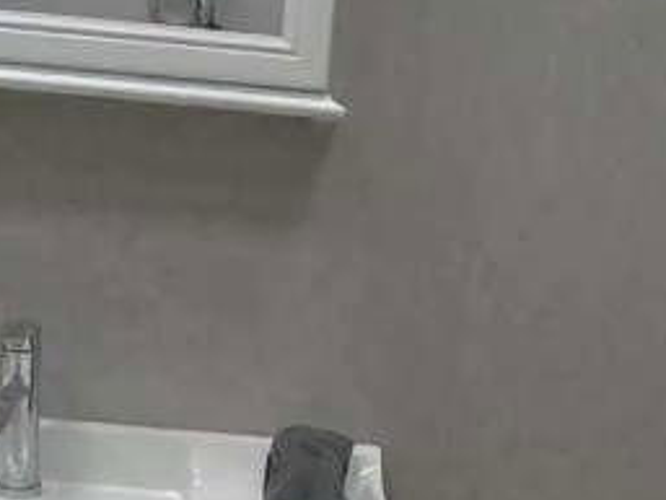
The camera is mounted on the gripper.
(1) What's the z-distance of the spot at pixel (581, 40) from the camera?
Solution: 111.3 cm.
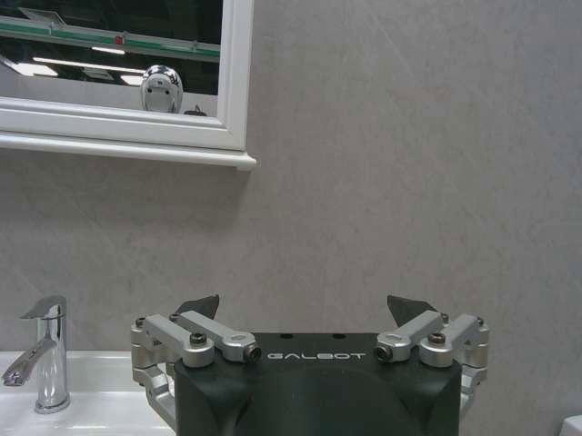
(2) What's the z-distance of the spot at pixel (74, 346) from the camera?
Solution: 65.1 cm.
